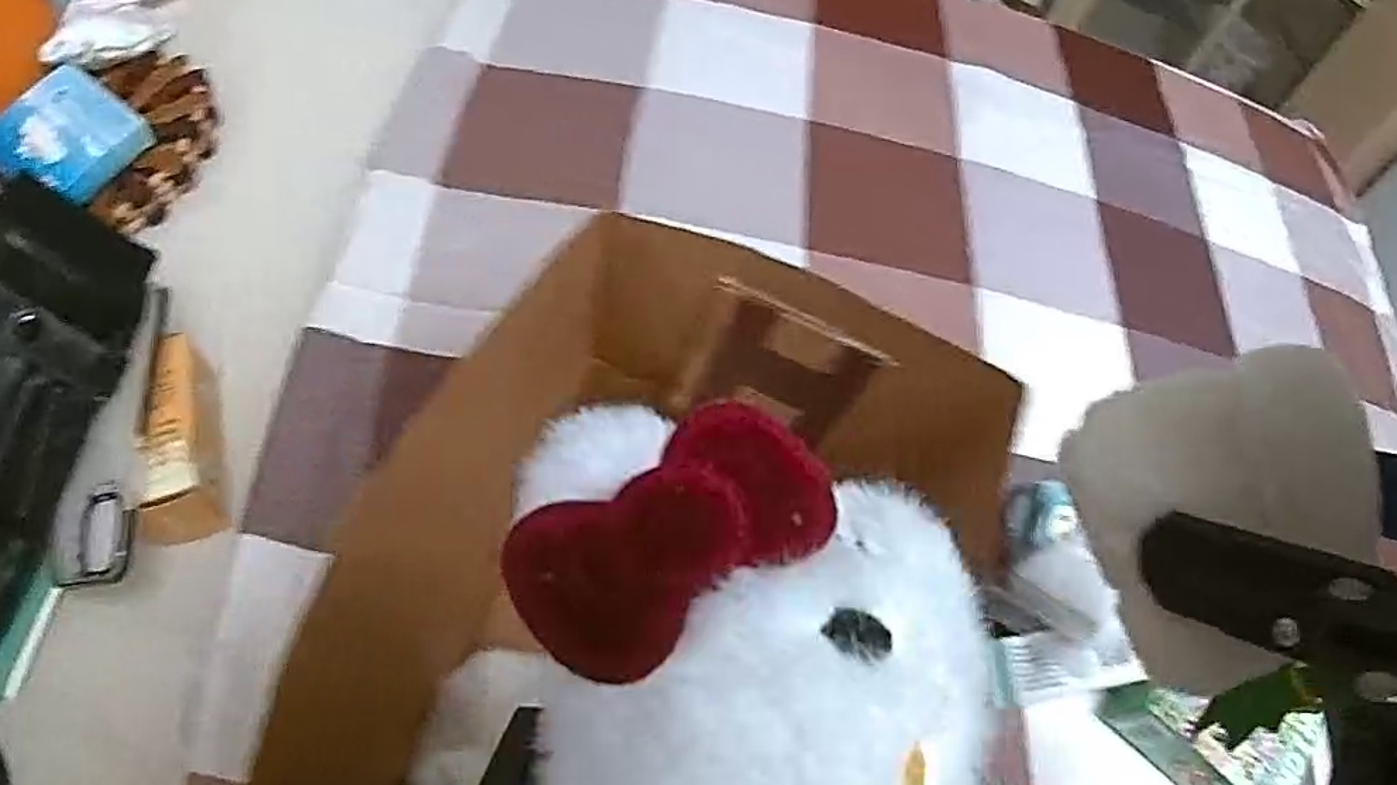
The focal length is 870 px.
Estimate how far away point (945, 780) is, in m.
0.094
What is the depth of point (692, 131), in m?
0.487
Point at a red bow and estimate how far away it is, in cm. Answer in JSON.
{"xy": [605, 579], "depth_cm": 8.5}
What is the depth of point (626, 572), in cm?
8.4
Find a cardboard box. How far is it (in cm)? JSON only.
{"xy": [629, 299], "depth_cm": 29.0}
